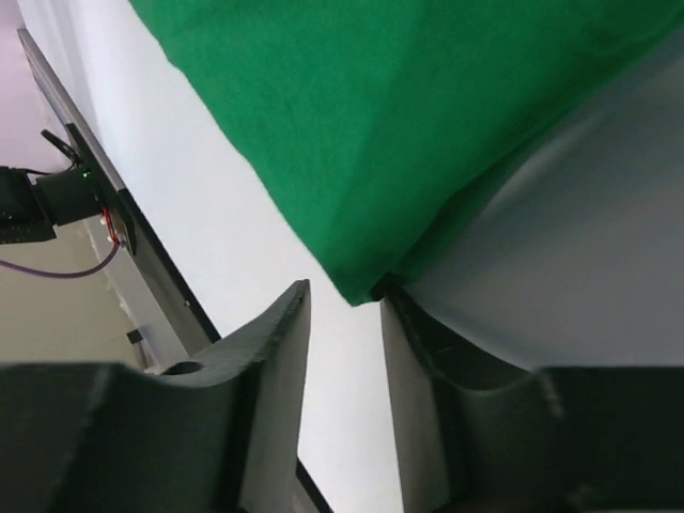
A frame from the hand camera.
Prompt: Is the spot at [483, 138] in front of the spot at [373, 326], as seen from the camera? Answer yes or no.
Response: Yes

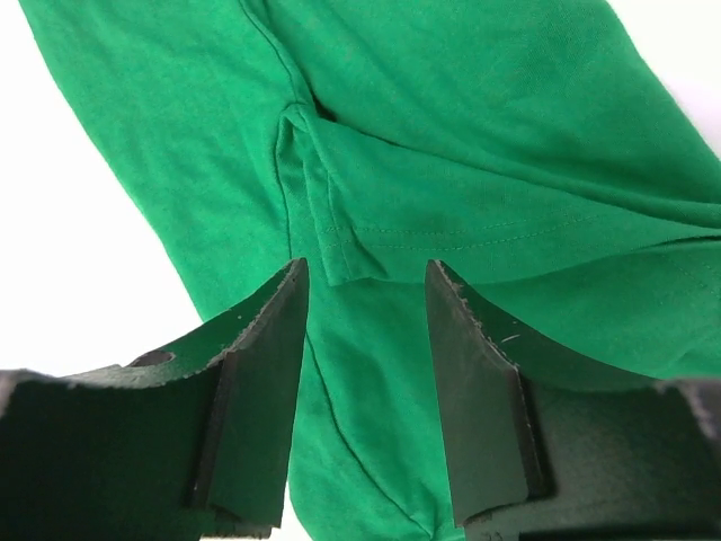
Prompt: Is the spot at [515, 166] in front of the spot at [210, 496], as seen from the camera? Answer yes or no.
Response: No

